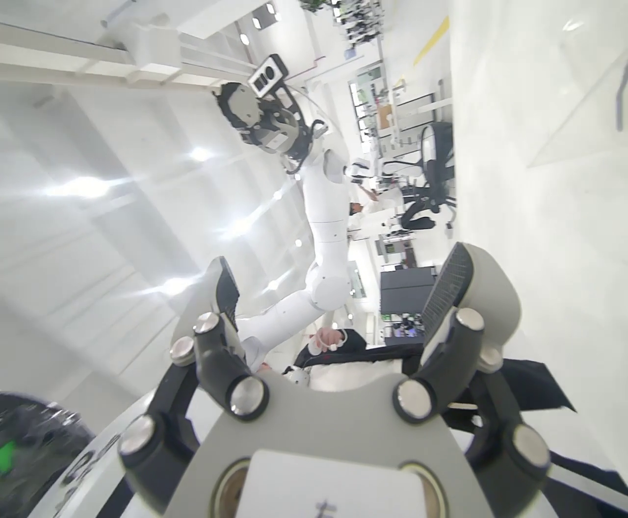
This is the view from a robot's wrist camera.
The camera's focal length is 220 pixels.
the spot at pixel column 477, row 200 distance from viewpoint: 0.3m
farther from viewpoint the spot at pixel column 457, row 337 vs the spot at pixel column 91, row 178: the spot at pixel column 91, row 178
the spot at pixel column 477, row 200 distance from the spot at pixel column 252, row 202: 5.8m
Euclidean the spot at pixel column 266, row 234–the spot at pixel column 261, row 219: 0.4m
